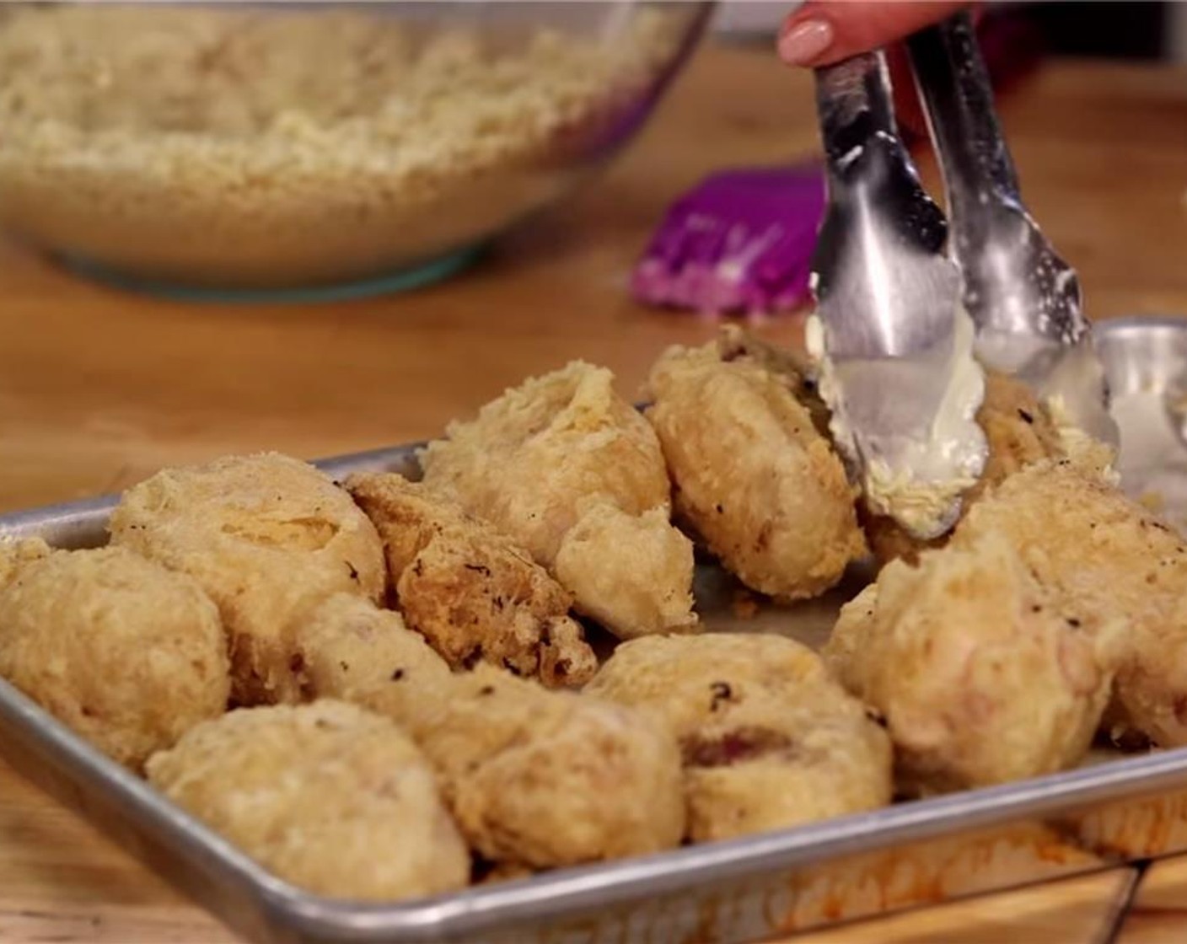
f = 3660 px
What's the purple silicone brush at (x=736, y=244)'s width?

roughly 53 mm

For my depth test, please say which of the metal tongs at (x=933, y=292) and the batter-coated chicken piece at (x=508, y=748) is the farther object.

the metal tongs

How far does the batter-coated chicken piece at (x=508, y=748) extend at its longest?

roughly 98 mm

